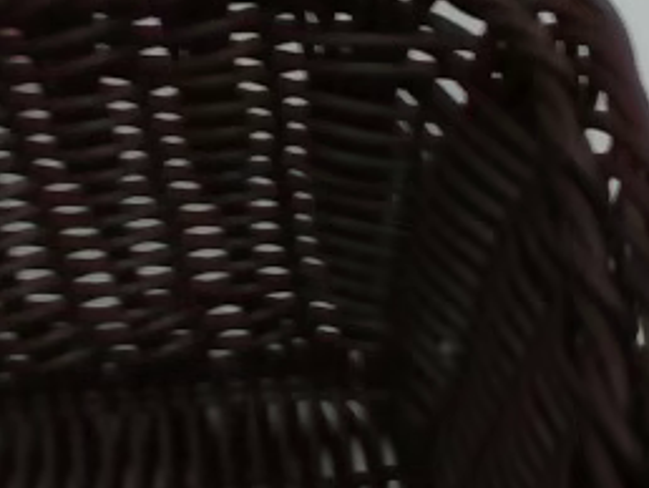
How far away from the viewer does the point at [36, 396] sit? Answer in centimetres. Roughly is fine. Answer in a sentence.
The distance from the camera to the point at [36, 396] is 37 centimetres.
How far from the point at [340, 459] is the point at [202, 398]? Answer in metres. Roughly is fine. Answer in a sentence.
The distance of the point at [202, 398] from the point at [340, 459] is about 0.04 metres.
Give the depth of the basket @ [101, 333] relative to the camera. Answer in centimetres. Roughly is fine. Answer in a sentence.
Measured from the camera, the basket @ [101, 333] is 36 centimetres away.
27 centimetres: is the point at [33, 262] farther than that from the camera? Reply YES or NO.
YES.
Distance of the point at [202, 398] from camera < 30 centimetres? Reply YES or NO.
NO.
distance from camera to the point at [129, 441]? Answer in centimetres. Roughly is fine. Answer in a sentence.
The distance from the camera to the point at [129, 441] is 37 centimetres.
